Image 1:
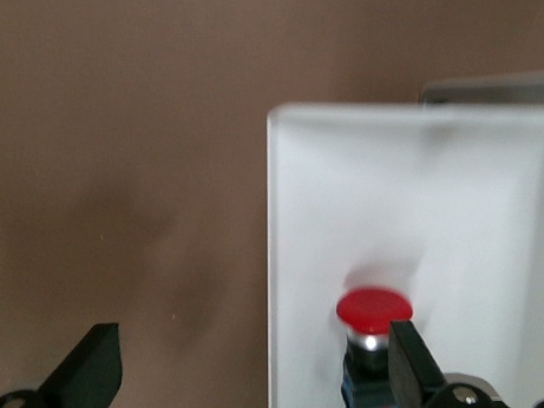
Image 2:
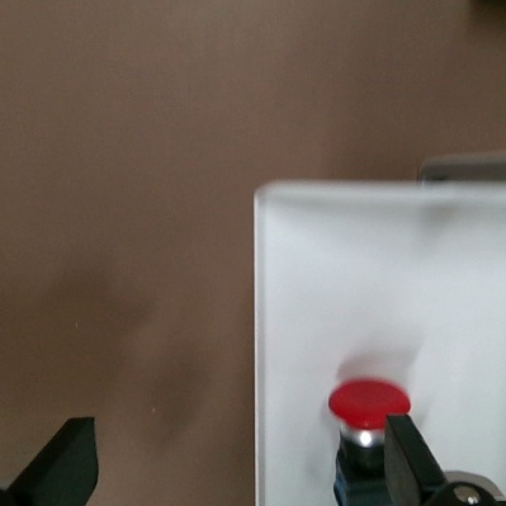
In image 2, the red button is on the right.
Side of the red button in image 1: right.
